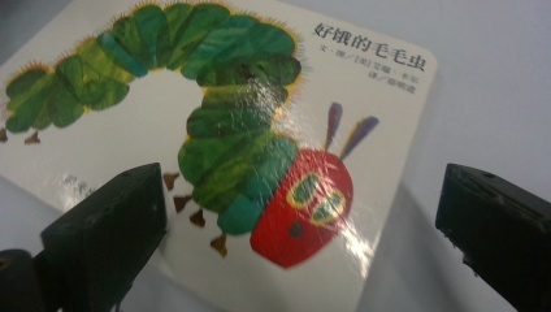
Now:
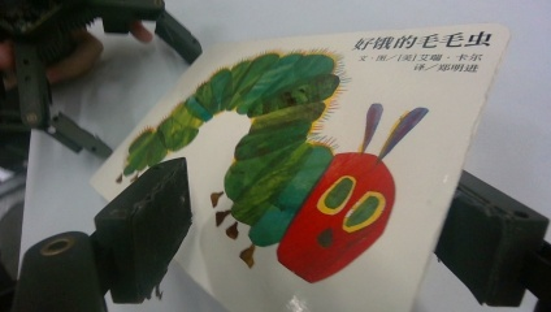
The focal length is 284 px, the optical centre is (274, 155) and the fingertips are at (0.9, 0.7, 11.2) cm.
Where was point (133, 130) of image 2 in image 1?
[8, 61]
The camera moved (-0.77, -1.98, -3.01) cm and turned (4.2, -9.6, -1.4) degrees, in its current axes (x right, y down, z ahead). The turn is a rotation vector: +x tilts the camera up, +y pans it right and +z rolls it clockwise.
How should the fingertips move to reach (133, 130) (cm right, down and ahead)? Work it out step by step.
Same point in image 1: (8, 61)
Lens distortion: small
Corrected for the turn = (8, 61) rotated by (-4.2, 9.6, 1.4) degrees = (92, 89)
Shift in x = 92 - 133 = -41 px
Pixels from centre = 92 - 274 = -182 px
Depth = (focal length × move right - pixels from centre × move ahead) / shift = (284 × (-0.77) - (-182) × (-3.01)) / (-41) = (-218.68 - 547.82) / (-41) = -766.5 / (-41) = 18.7 cm
Right of the camera = (x - centre x) × depth / focal length = (133 - 274) × 18.7 / 284 = -9.3 cm
Down from the camera = (y - centre y) × depth / focal length = (130 - 155) × 18.7 / 284 = -1.6 cm
From the fingertips = (right, down, depth) - fingertips = (-9.3, -1.6, 18.7) - (0.9, 0.7, 11.2) = (-10.2, -2.3, 7.5) cm
Between the fingers? no
